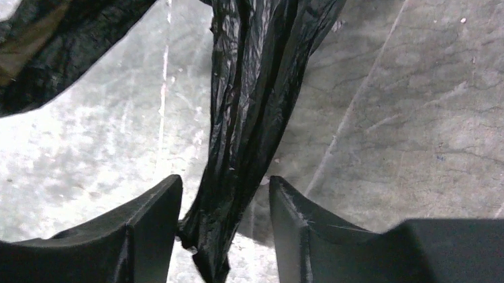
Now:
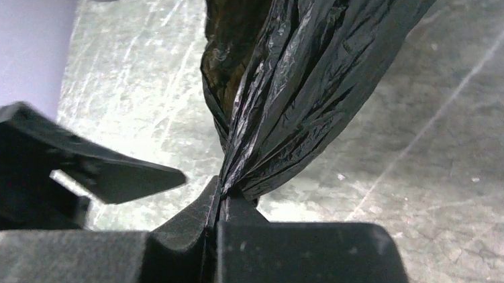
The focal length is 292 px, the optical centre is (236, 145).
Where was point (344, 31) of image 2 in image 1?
moved
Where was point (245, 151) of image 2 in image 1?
moved
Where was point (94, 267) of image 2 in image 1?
on the gripper
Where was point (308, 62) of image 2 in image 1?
moved
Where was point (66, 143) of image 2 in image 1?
moved
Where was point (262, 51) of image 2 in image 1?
moved
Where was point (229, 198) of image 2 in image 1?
on the gripper
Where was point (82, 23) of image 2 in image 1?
out of view
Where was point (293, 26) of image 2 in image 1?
moved
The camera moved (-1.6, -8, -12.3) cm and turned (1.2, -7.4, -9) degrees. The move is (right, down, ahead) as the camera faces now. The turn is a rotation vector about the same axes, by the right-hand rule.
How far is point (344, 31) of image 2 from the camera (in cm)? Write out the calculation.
Match in image 1: it moved, so can't triangulate
Depth ≈ 12.1 cm
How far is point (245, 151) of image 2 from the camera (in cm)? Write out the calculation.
Match in image 1: it moved, so can't triangulate
Depth ≈ 12.4 cm
